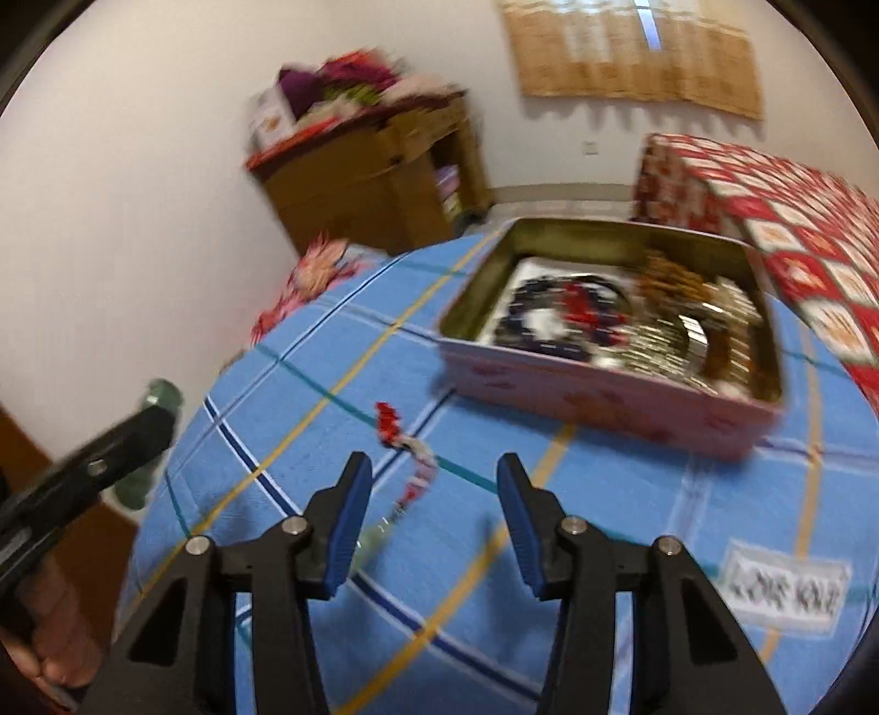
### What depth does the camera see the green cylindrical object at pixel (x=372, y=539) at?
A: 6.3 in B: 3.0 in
A: 6.3 in

